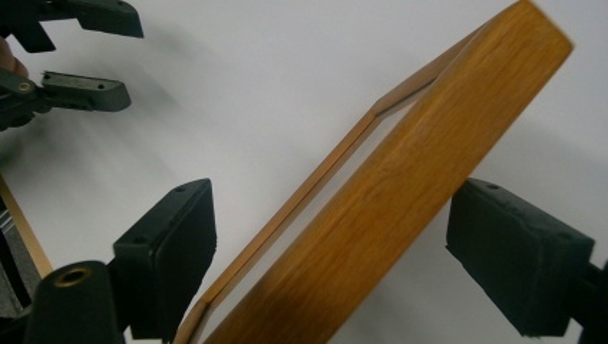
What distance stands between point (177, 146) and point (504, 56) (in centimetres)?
22.8

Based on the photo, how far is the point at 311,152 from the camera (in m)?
0.220

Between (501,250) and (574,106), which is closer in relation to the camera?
(501,250)

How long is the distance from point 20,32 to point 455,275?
0.317 m

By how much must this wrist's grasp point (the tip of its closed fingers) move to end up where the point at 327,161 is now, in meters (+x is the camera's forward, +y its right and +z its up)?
(0.097, 0.007, 0.014)

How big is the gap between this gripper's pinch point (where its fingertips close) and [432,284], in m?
0.108

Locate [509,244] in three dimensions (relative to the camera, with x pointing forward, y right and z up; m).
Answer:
(0.070, 0.047, -0.017)

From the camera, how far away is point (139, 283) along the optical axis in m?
0.063

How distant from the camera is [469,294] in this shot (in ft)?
0.561

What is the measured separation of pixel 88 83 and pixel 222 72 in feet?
0.334

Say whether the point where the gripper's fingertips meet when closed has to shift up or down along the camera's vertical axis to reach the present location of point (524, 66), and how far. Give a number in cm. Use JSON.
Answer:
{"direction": "up", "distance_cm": 3.1}

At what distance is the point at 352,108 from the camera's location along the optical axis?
0.735 feet

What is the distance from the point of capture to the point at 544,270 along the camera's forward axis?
63 mm

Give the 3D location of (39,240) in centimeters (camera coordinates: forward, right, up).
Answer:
(24.6, -21.0, -5.4)

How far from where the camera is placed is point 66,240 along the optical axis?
0.789 ft

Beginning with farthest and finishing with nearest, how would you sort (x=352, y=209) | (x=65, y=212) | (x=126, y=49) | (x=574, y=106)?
1. (x=126, y=49)
2. (x=65, y=212)
3. (x=574, y=106)
4. (x=352, y=209)

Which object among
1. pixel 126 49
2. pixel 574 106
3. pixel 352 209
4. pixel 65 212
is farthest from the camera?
pixel 126 49

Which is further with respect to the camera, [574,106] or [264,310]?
[574,106]

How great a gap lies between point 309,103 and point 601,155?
0.593 ft

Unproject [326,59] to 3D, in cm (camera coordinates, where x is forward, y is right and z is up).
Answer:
(24.2, 1.8, 8.7)

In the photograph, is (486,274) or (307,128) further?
(307,128)

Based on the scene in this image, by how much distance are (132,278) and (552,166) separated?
0.219m

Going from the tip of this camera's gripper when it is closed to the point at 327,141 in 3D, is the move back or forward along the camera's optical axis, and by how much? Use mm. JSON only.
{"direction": "forward", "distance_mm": 107}

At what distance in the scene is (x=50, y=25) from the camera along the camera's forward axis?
32.7 cm

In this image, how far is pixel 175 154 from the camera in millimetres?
245

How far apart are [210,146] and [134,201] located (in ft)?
0.236

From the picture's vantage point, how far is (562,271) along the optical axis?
6.2 cm
